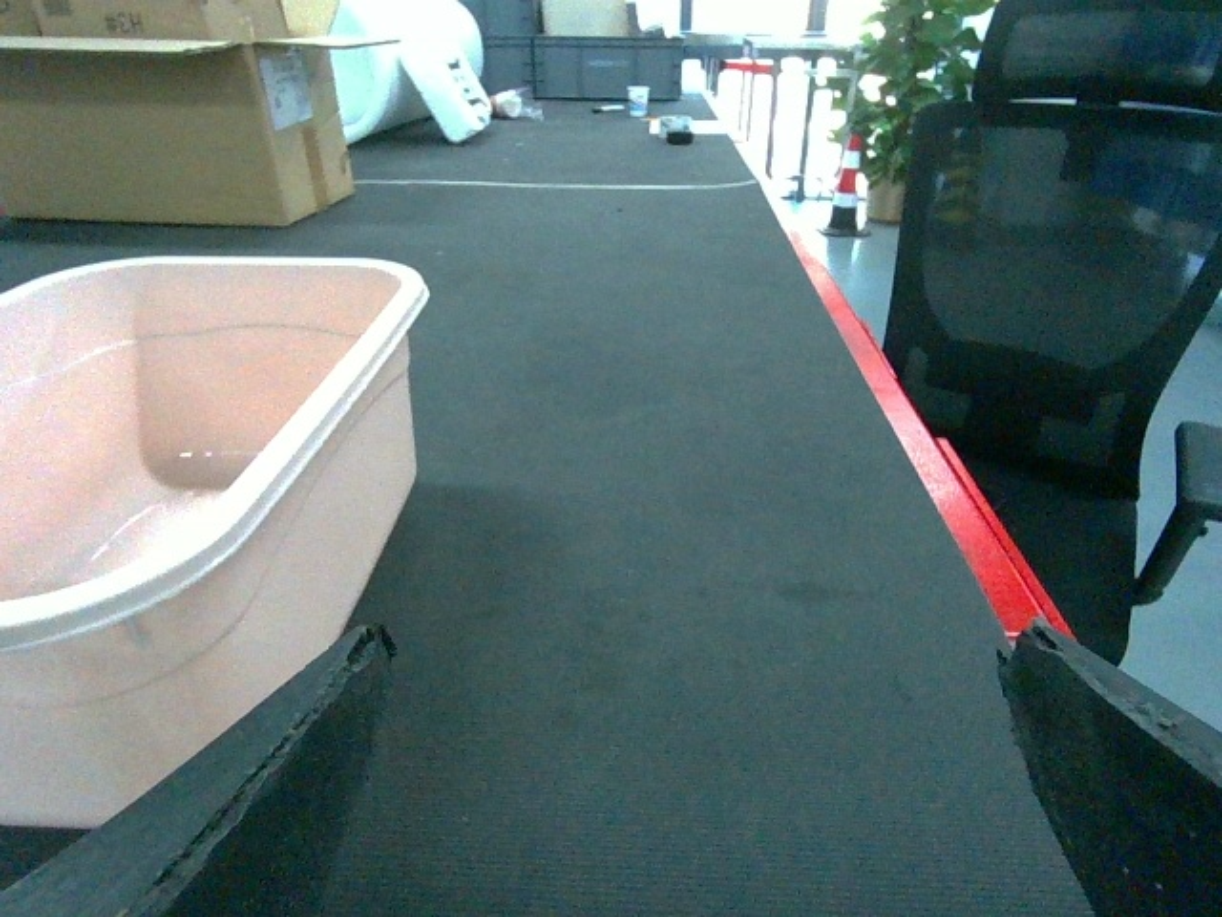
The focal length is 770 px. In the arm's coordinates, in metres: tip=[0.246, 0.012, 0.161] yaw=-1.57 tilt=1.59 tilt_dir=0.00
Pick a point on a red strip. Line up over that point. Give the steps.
Red strip: at (1016, 597)
Spot straight below the gripper: below the picture
Offset right in the picture ~ 0.211 m
Offset up in the picture ~ 0.274 m
Picture right, in the arm's axes = (cos(yaw), sin(yaw)) = (cos(-1.57), sin(-1.57)) = (0.001, -1.000)
Picture up, in the arm's axes = (-sin(yaw), cos(yaw)) = (1.000, 0.001)
Move = offset right * picture right + offset up * picture up = 0.211 * (0.001, -1.000) + 0.274 * (1.000, 0.001) = (0.274, -0.211) m
Goal = tip + move = (0.246, 0.012) + (0.274, -0.211) = (0.520, -0.199) m
Length of the move = sqrt(0.274**2 + (-0.211)**2) = 0.346 m
Lined up to begin with (within 0.02 m)? 0.346 >= 0.02, so no
